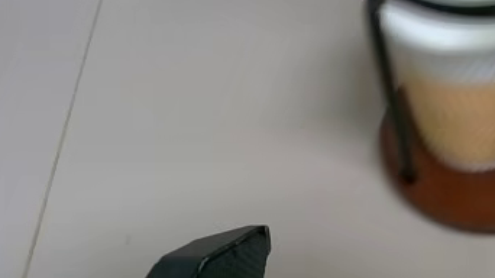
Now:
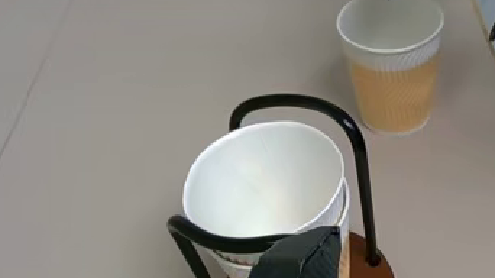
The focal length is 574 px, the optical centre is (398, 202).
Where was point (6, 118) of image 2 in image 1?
out of view
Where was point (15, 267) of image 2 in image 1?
[139, 116]
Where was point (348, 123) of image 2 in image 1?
out of view
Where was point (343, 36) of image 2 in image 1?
out of view
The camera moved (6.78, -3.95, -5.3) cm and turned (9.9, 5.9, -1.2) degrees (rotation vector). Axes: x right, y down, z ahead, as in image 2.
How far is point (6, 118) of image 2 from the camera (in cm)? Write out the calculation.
Match in image 1: out of view, so can't triangulate
Estimated depth ≈ 45.3 cm
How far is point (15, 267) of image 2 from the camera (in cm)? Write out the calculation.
Match in image 1: (139, 116)
Lens distortion: too large to triangulate
Estimated depth ≈ 36.5 cm
